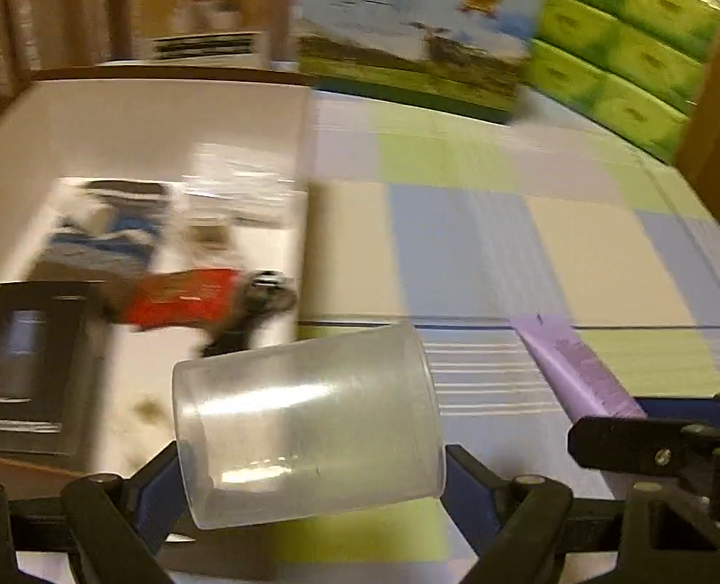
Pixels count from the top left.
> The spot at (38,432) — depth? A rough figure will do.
around 24 centimeters
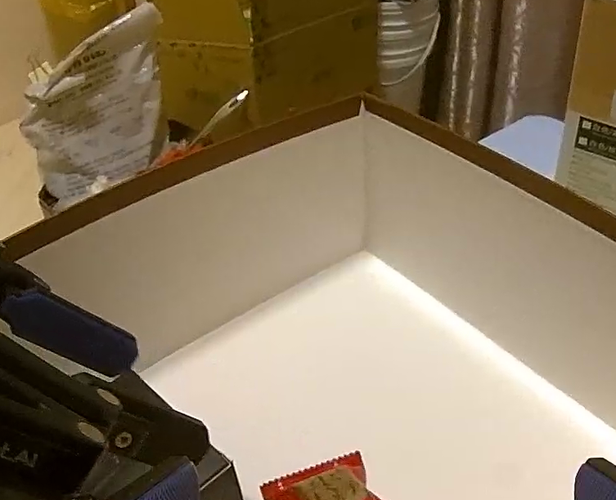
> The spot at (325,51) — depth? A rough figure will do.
around 114 centimeters
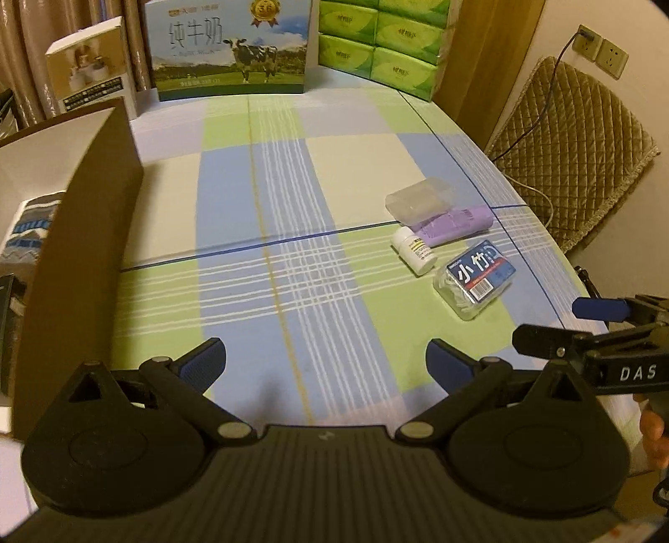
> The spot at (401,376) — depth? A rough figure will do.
around 24 centimeters
